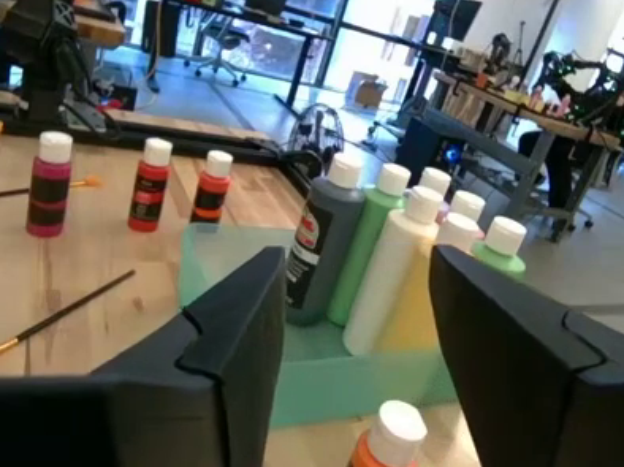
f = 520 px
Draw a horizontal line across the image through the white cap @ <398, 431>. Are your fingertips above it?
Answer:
Yes.
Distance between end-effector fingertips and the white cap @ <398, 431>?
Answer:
188 millimetres.
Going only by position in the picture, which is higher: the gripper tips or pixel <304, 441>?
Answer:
The gripper tips.
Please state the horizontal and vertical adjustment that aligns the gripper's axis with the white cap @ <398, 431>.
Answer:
Right: 29 millimetres; down: 154 millimetres.
